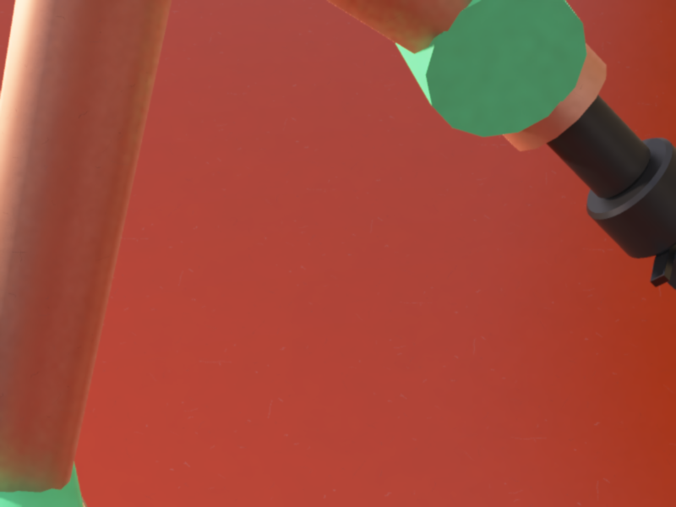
Report the depth difference of the spot at (229, 98) with respect to the spot at (0, 175).
[A] 85.4 inches
[B] 58.3 inches
[C] 125.3 inches
=> [A] 85.4 inches
Is the spot at (64, 238) nearer to the point the photo was taken from than the spot at (95, 478)?
[A] Yes
[B] No
=> [A] Yes
Of the spot at (671, 237) and the spot at (3, 37), which is a longer way from the camera?
[A] the spot at (3, 37)
[B] the spot at (671, 237)
=> [A] the spot at (3, 37)
Is it more than 25 inches from the camera to the spot at (580, 107)?
[A] No
[B] Yes
=> [B] Yes
Give me the direct distance from the spot at (3, 37) to the spot at (95, 478).
[A] 178.5 inches
[B] 46.1 inches
[C] 90.7 inches
[D] 351.5 inches
=> [B] 46.1 inches
How far do you reckon the spot at (0, 175) is from the spot at (229, 98)?
[A] 29.6 inches
[B] 60.2 inches
[C] 42.2 inches
[D] 85.9 inches
=> [D] 85.9 inches
Using depth, how far is the spot at (671, 237) from the spot at (64, 238)?
[A] 21.4 inches
[B] 14.1 inches
=> [B] 14.1 inches
